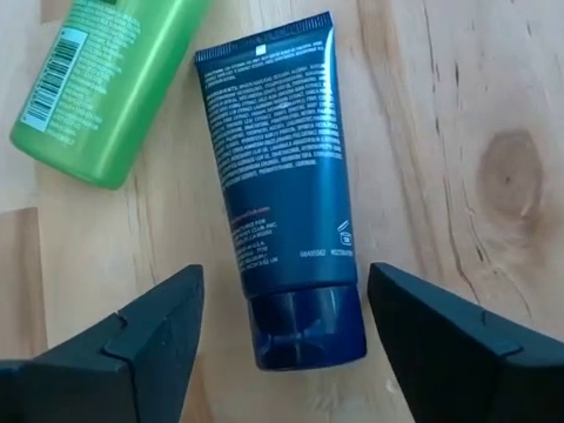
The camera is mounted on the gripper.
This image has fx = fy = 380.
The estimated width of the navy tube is 3 centimetres.
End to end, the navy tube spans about 10 centimetres.
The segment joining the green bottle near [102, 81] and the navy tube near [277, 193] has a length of 6 centimetres.
